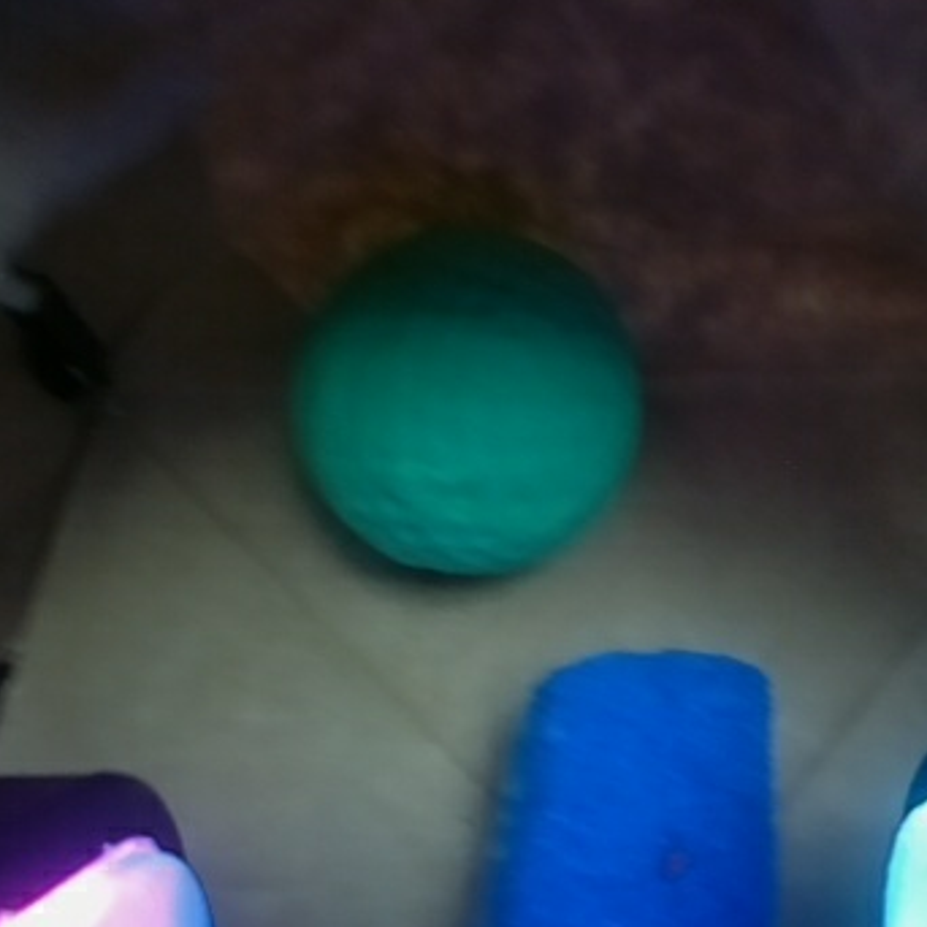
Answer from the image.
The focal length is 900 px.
1. Jaw opening for the green ball @ column 467, row 399?
39 millimeters.
2. Report the point-to-point distance between the blue sponge @ column 622, row 912 and the green ball @ column 467, row 399.
50 millimeters.
3. What's the range from the camera to the blue sponge @ column 622, row 912?
77 millimeters.
